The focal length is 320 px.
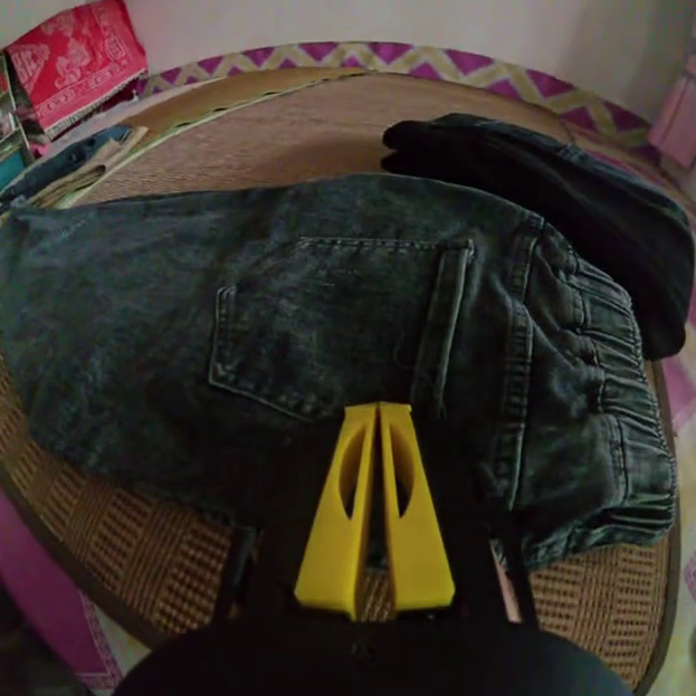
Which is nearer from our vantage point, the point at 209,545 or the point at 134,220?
the point at 209,545

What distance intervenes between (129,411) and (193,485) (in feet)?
0.271

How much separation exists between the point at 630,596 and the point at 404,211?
0.367m

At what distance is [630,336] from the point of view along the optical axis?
19.7 cm

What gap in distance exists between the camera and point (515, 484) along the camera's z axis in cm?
14.8

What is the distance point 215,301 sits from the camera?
0.263 meters

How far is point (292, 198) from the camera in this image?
0.320 meters

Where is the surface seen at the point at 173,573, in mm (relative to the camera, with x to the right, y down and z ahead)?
(-119, 137, 157)

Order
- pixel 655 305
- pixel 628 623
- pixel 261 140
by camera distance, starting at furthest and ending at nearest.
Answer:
pixel 261 140 → pixel 655 305 → pixel 628 623

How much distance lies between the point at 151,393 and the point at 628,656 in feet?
1.300

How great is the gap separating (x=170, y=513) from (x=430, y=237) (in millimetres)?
294

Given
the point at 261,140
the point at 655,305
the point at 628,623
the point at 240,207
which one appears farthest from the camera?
the point at 261,140

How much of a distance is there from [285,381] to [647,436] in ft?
0.807

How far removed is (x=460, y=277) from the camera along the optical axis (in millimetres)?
238

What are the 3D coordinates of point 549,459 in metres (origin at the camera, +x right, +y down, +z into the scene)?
(0.114, 0.059, 0.150)

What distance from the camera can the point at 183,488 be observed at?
17.8 cm

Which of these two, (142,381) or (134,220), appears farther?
(134,220)

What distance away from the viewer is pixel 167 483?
0.180 m

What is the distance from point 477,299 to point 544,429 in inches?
4.16

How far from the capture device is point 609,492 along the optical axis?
0.126 m

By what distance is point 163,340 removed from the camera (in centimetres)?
24.4

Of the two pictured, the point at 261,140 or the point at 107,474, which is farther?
the point at 261,140

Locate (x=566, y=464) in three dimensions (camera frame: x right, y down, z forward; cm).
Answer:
(12.4, 6.1, 14.5)
